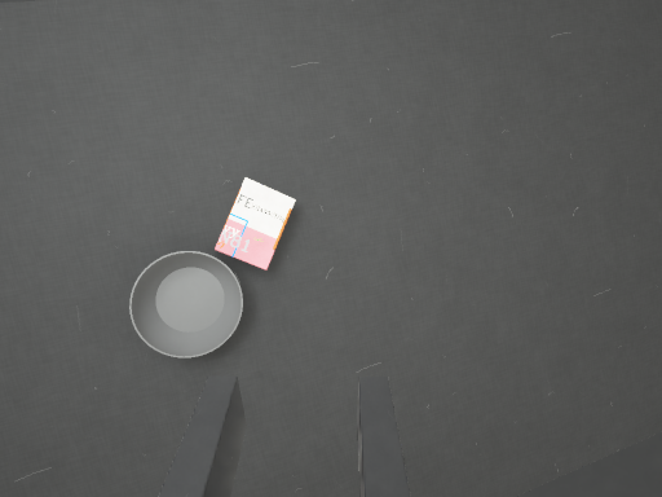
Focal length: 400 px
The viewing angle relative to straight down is 15°.
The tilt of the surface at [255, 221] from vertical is 90°.
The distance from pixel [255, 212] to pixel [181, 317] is 14.7 cm.
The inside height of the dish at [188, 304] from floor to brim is 3.4 cm.
